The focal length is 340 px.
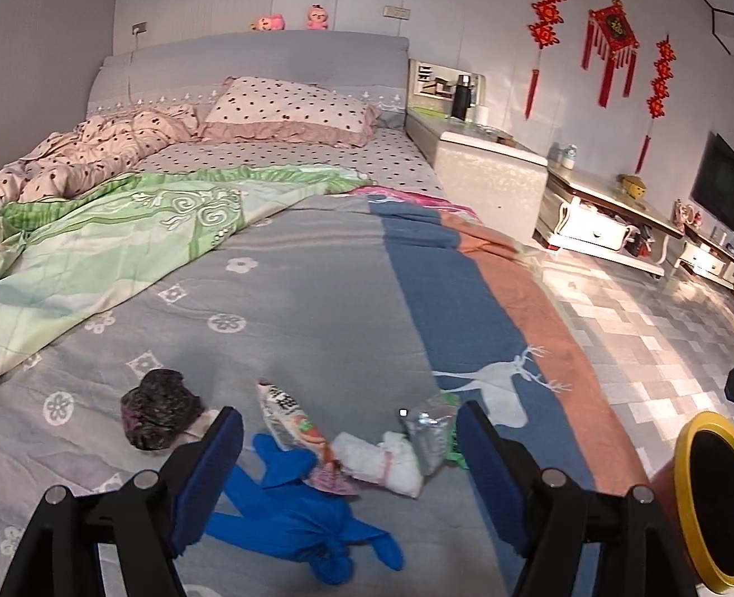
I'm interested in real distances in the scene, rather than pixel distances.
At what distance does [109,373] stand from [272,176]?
768 millimetres

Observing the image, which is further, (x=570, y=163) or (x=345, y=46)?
(x=570, y=163)

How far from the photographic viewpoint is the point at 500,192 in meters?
1.17

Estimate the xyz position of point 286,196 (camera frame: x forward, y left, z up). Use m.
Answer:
(0.644, 0.157, 0.203)

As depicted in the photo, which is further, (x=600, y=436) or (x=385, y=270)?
(x=385, y=270)

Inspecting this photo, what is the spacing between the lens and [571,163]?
2.00 m

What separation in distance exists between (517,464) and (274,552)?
0.632ft

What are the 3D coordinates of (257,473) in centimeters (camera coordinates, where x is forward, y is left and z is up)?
(24.6, 8.9, -14.3)

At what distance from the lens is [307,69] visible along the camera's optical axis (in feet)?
5.04

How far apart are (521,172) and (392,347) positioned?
106.6cm

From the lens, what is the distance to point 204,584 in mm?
158

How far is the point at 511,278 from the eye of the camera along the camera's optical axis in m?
0.50

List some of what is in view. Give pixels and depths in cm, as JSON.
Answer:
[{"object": "black crumpled bag", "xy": [159, 407], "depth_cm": 22.7}, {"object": "blue glove", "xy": [305, 516], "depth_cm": 19.9}, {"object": "grey bedspread", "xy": [293, 287], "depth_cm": 45.0}, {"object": "rumpled green quilt", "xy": [87, 254], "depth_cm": 44.6}]

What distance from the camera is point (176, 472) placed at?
6.9 centimetres

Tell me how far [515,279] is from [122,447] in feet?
1.82

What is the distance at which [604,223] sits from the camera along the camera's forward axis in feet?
5.78

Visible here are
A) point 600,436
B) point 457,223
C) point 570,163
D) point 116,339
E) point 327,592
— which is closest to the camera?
point 327,592

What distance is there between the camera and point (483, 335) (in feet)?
1.29
